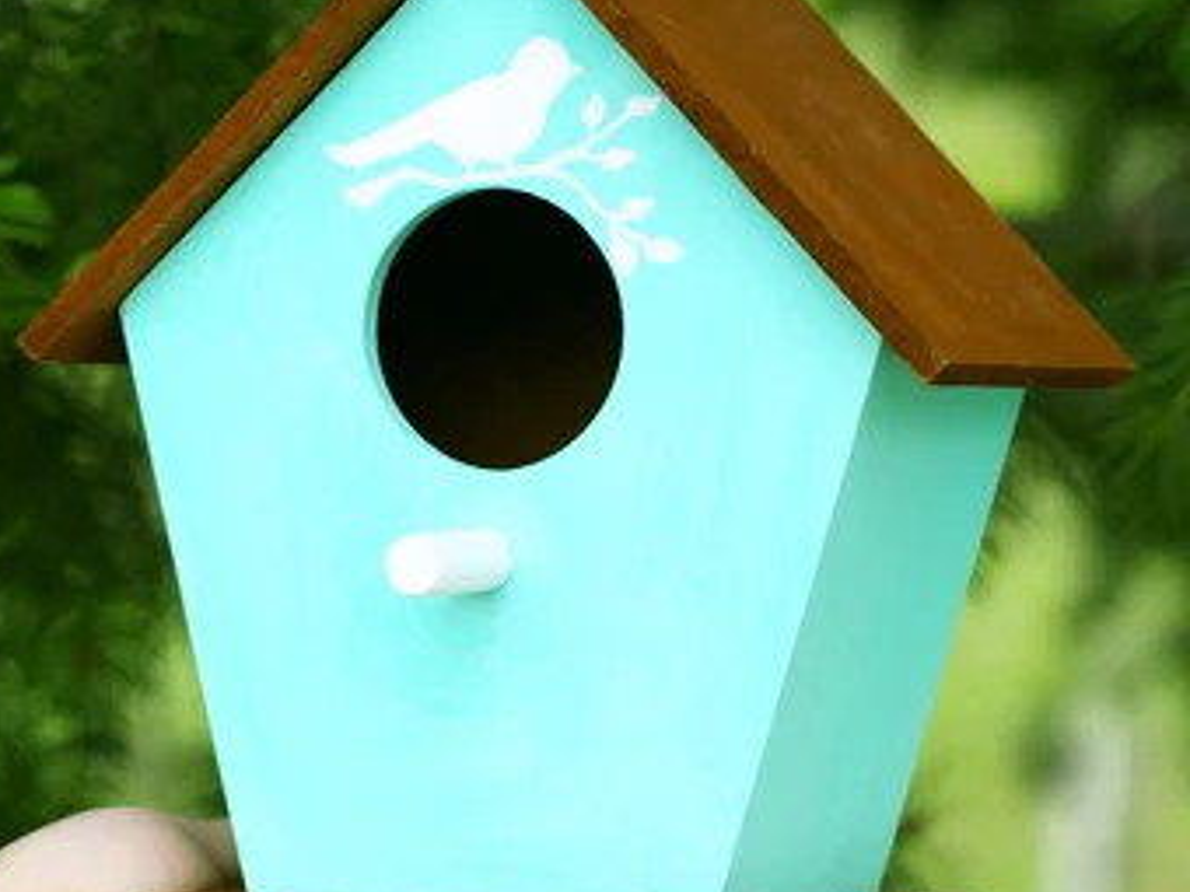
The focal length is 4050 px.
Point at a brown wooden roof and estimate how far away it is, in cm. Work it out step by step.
Location: (715, 82)
Opposite edges: (295, 50), (1125, 355)
Apparent size = sqrt((1125 - 295)^2 + (355 - 50)^2) = 884 px
Real size: about 20.9 cm
Distance from the camera = focal length * real size / apparent size = 4050 * 20.9 / 884 = 95.8 cm
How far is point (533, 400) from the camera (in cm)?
108.0
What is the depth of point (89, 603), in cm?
115.0
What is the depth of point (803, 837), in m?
0.96
